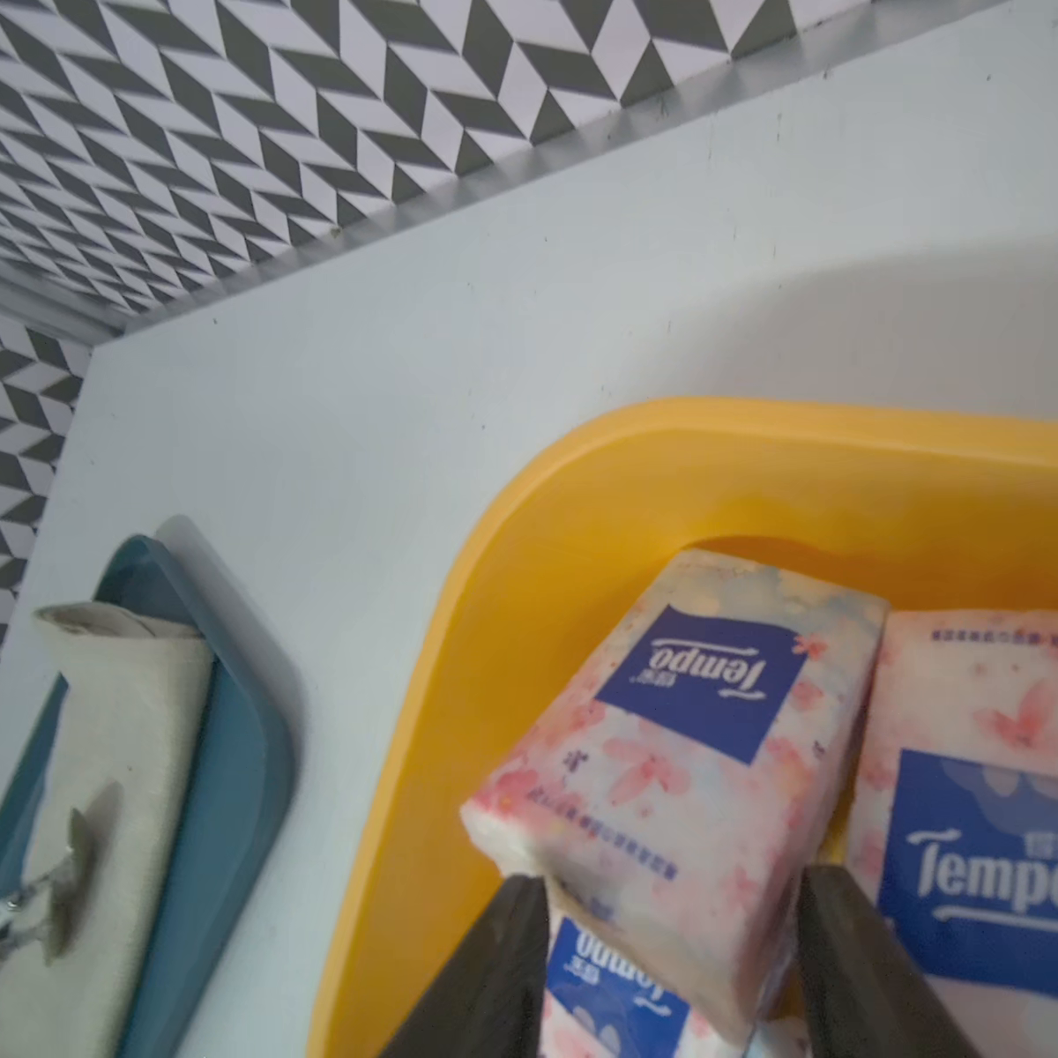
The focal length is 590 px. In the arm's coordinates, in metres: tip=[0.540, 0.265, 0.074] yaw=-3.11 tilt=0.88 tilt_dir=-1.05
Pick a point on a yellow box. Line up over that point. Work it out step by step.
Yellow box: pixel (570, 458)
Spot straight below the gripper: (649, 888)
Error right in the image: about -0.006 m
Error up in the image: about 0.064 m
Image right, in the arm's axes = (cos(yaw), sin(yaw)) = (cos(-3.11), sin(-3.11)) = (-1.000, -0.032)
Image up, in the arm's axes = (-sin(yaw), cos(yaw)) = (0.032, -1.000)
Move = error right * image right + error up * image up = -0.006 * (-1.000, -0.032) + 0.064 * (0.032, -1.000) = (0.008, -0.064) m
Goal = tip + move = (0.540, 0.265) + (0.008, -0.064) = (0.548, 0.201) m
Length of the move = sqrt(0.008^2 + (-0.064)^2) = 0.064 m
Lined up before moving (within 0.02 m)? 0.064 >= 0.02, so no
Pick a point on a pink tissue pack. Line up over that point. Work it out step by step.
Pink tissue pack: pixel (671, 760)
Spot straight below the gripper: (649, 888)
Error right in the image: about 0.006 m
Error up in the image: about 0.018 m
Image right, in the arm's axes = (cos(yaw), sin(yaw)) = (cos(-3.11), sin(-3.11)) = (-1.000, -0.032)
Image up, in the arm's axes = (-sin(yaw), cos(yaw)) = (0.032, -1.000)
Move = error right * image right + error up * image up = 0.006 * (-1.000, -0.032) + 0.018 * (0.032, -1.000) = (-0.005, -0.018) m
Goal = tip + move = (0.540, 0.265) + (-0.005, -0.018) = (0.535, 0.247) m
Length of the move = sqrt((-0.005)^2 + (-0.018)^2) = 0.019 m
Lined up before moving (within 0.02 m)? 0.019 < 0.02, so yes
